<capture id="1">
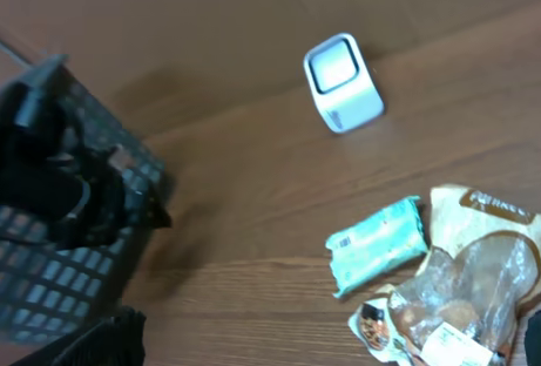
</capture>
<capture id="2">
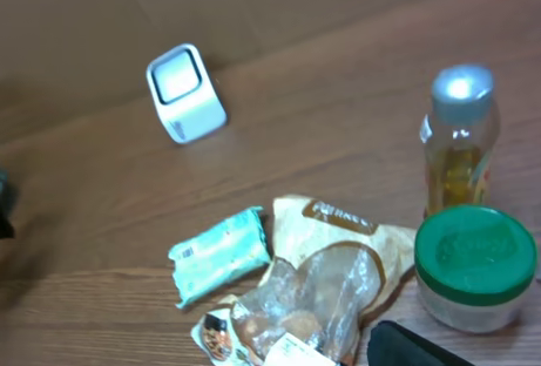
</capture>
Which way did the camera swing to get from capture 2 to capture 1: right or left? Left
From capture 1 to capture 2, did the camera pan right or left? Right
